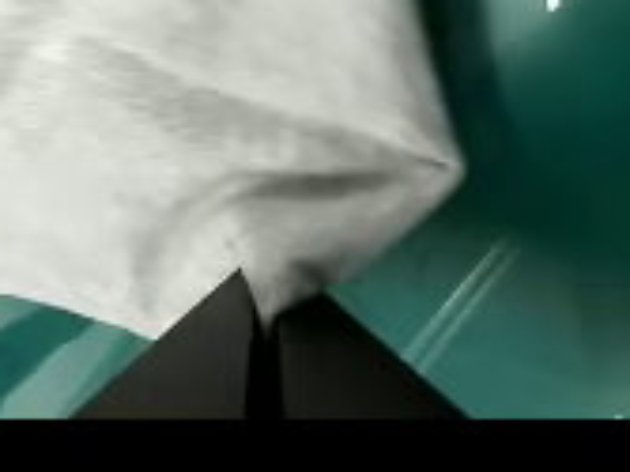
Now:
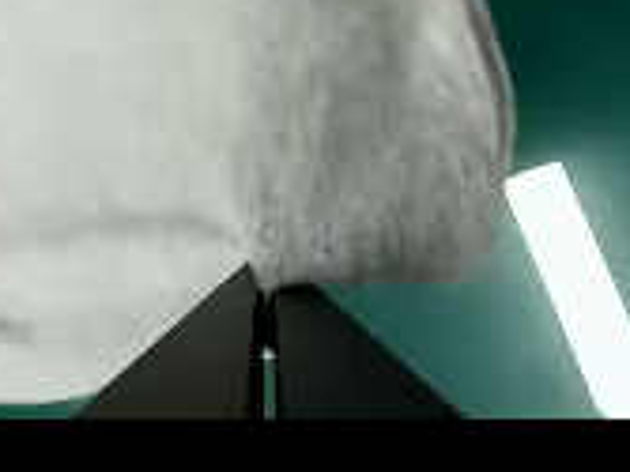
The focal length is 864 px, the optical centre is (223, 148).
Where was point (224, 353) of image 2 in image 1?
on the gripper
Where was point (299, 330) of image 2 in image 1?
on the gripper
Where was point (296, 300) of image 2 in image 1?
on the gripper
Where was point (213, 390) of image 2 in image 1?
on the gripper
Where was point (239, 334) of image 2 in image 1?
on the gripper
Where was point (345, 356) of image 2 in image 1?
on the gripper
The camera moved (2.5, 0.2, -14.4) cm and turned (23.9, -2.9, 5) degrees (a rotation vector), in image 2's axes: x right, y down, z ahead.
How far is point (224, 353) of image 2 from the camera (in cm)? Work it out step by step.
Match in image 1: it moves with the camera, so can't triangulate
Estimated depth ≈ 12.4 cm
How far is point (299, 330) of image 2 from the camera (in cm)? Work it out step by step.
Match in image 1: it moves with the camera, so can't triangulate
Estimated depth ≈ 13.1 cm
